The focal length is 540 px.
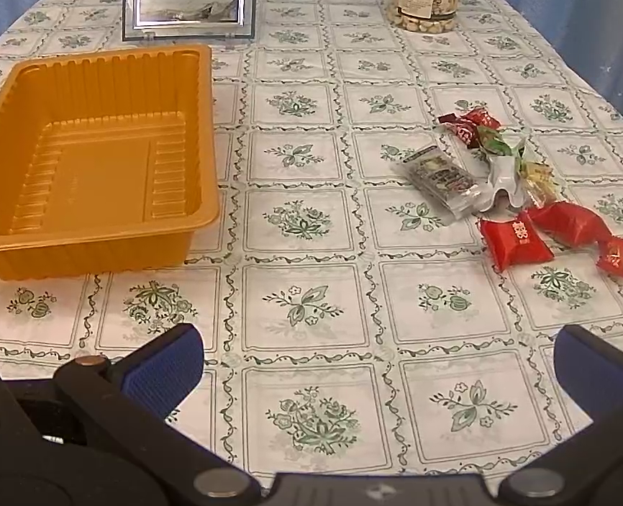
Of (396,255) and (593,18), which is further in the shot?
(593,18)

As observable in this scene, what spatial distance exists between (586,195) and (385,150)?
0.202 meters

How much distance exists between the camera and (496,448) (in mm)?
299

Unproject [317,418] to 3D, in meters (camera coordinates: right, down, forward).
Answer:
(0.002, 0.100, 0.315)

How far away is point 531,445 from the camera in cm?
29.8

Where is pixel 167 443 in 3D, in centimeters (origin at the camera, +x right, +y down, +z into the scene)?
(-2.1, 2.8, 7.3)

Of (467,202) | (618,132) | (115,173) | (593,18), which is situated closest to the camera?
(467,202)

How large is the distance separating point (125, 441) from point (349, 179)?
0.415 metres

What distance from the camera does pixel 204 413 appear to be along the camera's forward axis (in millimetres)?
314

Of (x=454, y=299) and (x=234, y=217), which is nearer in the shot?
(x=454, y=299)

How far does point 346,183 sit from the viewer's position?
46.8 cm

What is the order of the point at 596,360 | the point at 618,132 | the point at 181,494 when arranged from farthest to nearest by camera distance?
the point at 618,132 → the point at 596,360 → the point at 181,494

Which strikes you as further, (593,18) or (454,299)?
(593,18)

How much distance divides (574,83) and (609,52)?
19.98 inches

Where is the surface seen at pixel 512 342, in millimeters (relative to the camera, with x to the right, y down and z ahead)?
(138, 65, 352)

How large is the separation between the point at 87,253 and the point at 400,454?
0.241 m

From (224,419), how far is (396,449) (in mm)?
104

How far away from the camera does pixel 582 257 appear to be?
16.08 inches

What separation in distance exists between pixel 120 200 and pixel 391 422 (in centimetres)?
28.7

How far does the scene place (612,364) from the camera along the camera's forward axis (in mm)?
98

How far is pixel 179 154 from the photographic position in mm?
487

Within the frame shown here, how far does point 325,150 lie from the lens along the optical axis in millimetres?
502

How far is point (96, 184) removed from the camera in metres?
0.453
